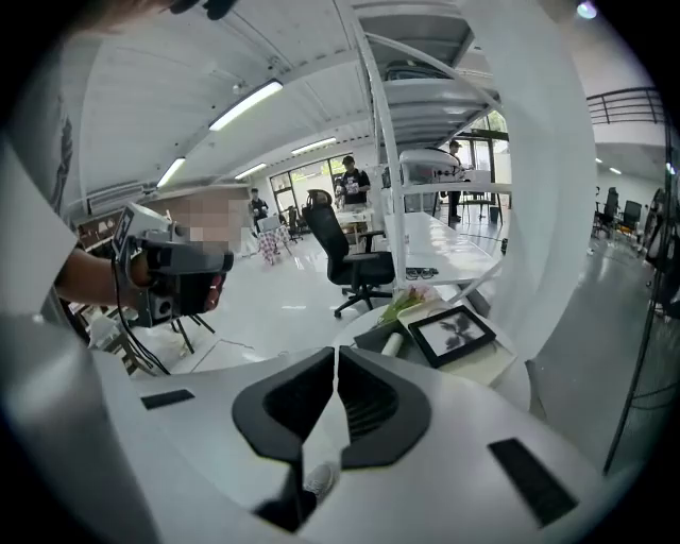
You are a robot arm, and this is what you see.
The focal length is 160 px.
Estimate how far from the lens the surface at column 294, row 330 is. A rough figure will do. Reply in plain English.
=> The surface at column 294, row 330 appears at a camera distance of 1.5 meters.
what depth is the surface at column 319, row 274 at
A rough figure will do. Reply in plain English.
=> The camera is separated from the surface at column 319, row 274 by 2.6 meters.
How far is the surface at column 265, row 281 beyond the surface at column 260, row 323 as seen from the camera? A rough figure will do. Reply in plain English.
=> Taking the surface at column 260, row 323 as the reference, the surface at column 265, row 281 is farther away by 1.1 meters.
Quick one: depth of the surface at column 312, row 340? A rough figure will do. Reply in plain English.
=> The camera sees the surface at column 312, row 340 at a depth of 1.4 meters.
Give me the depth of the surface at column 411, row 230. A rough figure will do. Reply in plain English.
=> Measured from the camera, the surface at column 411, row 230 is 1.5 meters away.
